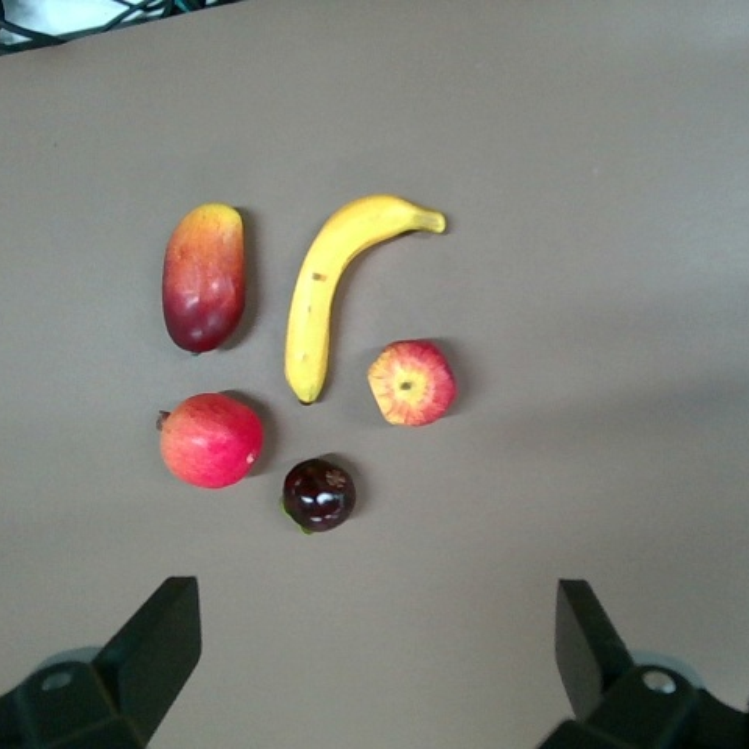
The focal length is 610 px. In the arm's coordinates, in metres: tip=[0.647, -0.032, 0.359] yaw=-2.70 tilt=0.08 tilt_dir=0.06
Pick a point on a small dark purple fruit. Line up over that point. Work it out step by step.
Small dark purple fruit: at (319, 490)
Going straight down, the gripper lands at: (435, 428)
Offset right in the image ≈ -0.092 m
Offset up in the image ≈ -0.043 m
Image right, in the arm's axes = (cos(yaw), sin(yaw)) = (cos(-2.70), sin(-2.70)) = (-0.904, -0.427)
Image up, in the arm's axes = (-sin(yaw), cos(yaw)) = (0.427, -0.904)
Move = offset right × image right + offset up × image up = -0.092 × (-0.904, -0.427) + (-0.043) × (0.427, -0.904) = (0.065, 0.078) m
New position = tip + move = (0.647, -0.032) + (0.065, 0.078) = (0.712, 0.046) m
Distance to move = √(0.065² + 0.078²) = 0.102 m
Lined up to begin with (within 0.02 m)? 0.102 ≥ 0.02, so no
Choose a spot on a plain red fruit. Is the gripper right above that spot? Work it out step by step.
Plain red fruit: at (211, 436)
Going straight down, the gripper lands at: (435, 428)
Offset right in the image ≈ -0.171 m
Offset up in the image ≈ 0.005 m
Image right, in the arm's axes = (cos(yaw), sin(yaw)) = (cos(-2.70), sin(-2.70)) = (-0.904, -0.427)
Image up, in the arm's axes = (-sin(yaw), cos(yaw)) = (0.427, -0.904)
Move = offset right × image right + offset up × image up = -0.171 × (-0.904, -0.427) + 0.005 × (0.427, -0.904) = (0.157, 0.068) m
New position = tip + move = (0.647, -0.032) + (0.157, 0.068) = (0.804, 0.036) m
Distance to move = √(0.157² + 0.068²) = 0.171 m
Lined up (within 0.02 m)? 0.171 ≥ 0.02, so no
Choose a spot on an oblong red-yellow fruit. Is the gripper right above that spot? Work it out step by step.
Oblong red-yellow fruit: at (203, 258)
Going straight down, the gripper lands at: (435, 428)
Offset right in the image ≈ -0.175 m
Offset up in the image ≈ 0.144 m
Image right, in the arm's axes = (cos(yaw), sin(yaw)) = (cos(-2.70), sin(-2.70)) = (-0.904, -0.427)
Image up, in the arm's axes = (-sin(yaw), cos(yaw)) = (0.427, -0.904)
Move = offset right × image right + offset up × image up = -0.175 × (-0.904, -0.427) + 0.144 × (0.427, -0.904) = (0.220, -0.055) m
New position = tip + move = (0.647, -0.032) + (0.220, -0.055) = (0.867, -0.087) m
Distance to move = √(0.220² + (-0.055)²) = 0.227 m
Lined up (within 0.02 m)? 0.227 ≥ 0.02, so no
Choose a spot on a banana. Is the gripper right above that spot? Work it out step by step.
Banana: at (370, 219)
Going straight down, the gripper lands at: (435, 428)
Offset right in the image ≈ -0.045 m
Offset up in the image ≈ 0.172 m
Image right, in the arm's axes = (cos(yaw), sin(yaw)) = (cos(-2.70), sin(-2.70)) = (-0.904, -0.427)
Image up, in the arm's axes = (-sin(yaw), cos(yaw)) = (0.427, -0.904)
Move = offset right × image right + offset up × image up = -0.045 × (-0.904, -0.427) + 0.172 × (0.427, -0.904) = (0.114, -0.136) m
New position = tip + move = (0.647, -0.032) + (0.114, -0.136) = (0.761, -0.168) m
Distance to move = √(0.114² + (-0.136)²) = 0.177 m
Lined up (within 0.02 m)? 0.177 ≥ 0.02, so no
